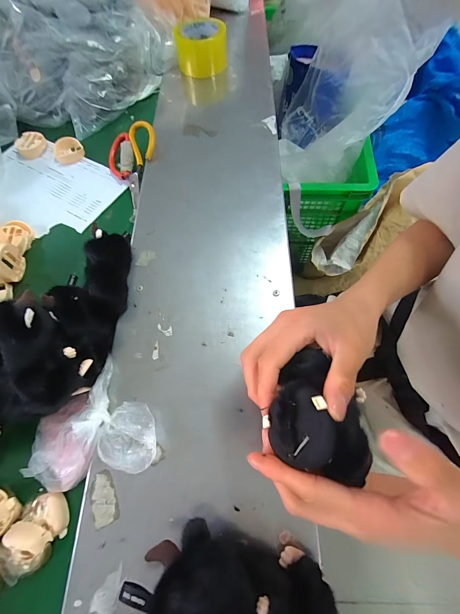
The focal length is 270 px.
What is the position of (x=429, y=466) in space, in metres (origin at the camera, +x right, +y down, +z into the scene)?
(0.114, 0.091, 0.154)

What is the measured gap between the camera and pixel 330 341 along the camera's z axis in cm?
22.1

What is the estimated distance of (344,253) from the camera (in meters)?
0.747

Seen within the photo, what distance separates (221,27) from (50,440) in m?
0.778

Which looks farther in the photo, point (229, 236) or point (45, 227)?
point (45, 227)

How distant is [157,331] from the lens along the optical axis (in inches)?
13.97

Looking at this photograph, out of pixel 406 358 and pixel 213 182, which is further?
pixel 213 182

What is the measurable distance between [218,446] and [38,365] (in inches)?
8.17

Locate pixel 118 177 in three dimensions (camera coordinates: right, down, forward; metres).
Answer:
(-0.208, -0.241, 0.502)

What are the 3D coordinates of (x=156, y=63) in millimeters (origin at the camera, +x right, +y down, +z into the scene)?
(-160, -533, 590)

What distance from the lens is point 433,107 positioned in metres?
1.033

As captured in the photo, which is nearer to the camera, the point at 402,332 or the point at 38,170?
the point at 402,332

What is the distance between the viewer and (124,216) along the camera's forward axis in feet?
1.538

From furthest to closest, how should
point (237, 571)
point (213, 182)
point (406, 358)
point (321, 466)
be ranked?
point (213, 182) → point (406, 358) → point (237, 571) → point (321, 466)

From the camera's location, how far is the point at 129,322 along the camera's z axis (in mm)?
363

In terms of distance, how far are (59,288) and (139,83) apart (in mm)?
541

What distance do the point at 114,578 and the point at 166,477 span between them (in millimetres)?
91

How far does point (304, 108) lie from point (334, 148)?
30.1 cm

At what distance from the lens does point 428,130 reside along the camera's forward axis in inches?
42.33

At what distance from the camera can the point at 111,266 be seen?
37.1cm

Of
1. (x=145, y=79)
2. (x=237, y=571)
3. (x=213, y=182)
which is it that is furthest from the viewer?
(x=145, y=79)

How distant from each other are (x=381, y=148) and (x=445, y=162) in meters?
1.068

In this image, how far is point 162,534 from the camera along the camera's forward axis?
268 millimetres
